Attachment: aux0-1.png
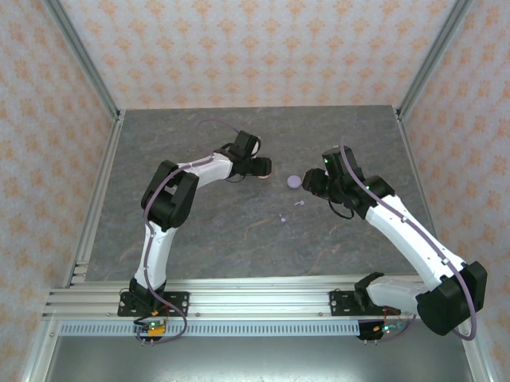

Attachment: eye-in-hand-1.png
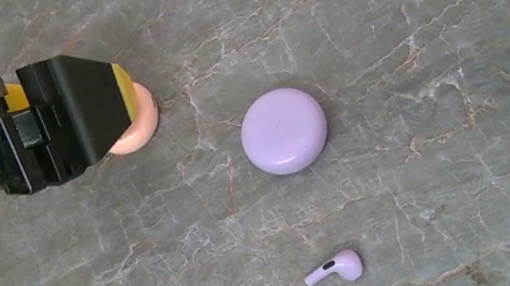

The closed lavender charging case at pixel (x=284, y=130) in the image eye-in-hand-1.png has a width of 4.9 cm.
